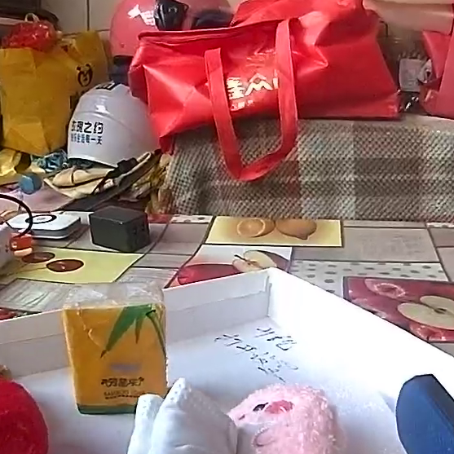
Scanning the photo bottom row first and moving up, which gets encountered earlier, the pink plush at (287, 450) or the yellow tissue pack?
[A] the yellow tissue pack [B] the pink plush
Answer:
B
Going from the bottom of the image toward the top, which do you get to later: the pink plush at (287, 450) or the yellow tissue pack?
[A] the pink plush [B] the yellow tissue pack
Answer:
B
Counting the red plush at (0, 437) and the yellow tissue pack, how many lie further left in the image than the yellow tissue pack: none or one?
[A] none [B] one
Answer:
B
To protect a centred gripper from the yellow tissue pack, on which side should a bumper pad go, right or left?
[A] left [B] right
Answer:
A
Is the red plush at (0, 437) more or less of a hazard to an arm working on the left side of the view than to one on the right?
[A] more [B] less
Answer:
A
